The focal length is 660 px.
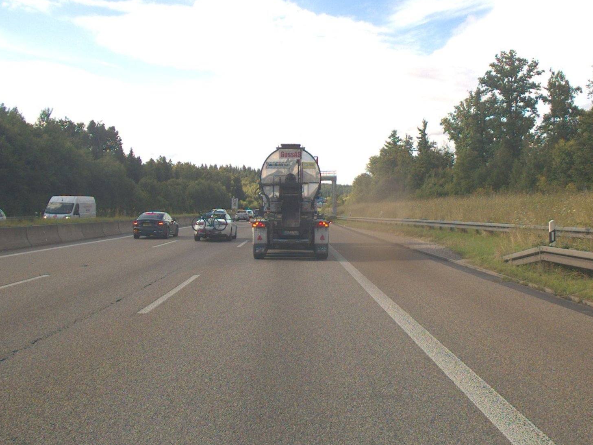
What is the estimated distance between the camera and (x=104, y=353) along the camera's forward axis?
718 cm

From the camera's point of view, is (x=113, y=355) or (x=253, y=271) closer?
(x=113, y=355)

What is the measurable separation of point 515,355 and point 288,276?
875 centimetres

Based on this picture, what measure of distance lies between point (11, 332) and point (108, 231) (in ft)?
101

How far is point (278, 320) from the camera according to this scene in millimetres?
9301

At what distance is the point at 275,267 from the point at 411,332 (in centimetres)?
987

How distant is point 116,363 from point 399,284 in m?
8.10

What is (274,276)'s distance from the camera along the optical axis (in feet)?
51.3

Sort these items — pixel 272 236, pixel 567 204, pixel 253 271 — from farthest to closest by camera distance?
1. pixel 567 204
2. pixel 272 236
3. pixel 253 271

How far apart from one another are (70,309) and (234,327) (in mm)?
3114

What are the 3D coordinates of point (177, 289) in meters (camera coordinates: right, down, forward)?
(-2.33, 1.25, 12.92)

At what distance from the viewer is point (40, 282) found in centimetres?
1420

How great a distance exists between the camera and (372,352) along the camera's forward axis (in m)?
7.25

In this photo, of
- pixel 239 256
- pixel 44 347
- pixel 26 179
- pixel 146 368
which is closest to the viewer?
pixel 146 368

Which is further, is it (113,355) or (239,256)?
(239,256)

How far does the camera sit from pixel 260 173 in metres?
21.1

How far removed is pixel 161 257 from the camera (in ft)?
70.5

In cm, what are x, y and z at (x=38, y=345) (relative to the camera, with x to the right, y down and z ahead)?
(-295, 134, 759)

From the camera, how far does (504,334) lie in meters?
8.23

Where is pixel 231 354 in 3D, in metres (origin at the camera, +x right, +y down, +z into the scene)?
(-0.70, 1.35, 7.06)

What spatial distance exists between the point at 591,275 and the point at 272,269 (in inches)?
305

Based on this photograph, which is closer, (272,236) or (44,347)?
(44,347)

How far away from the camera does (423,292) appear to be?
12567 millimetres
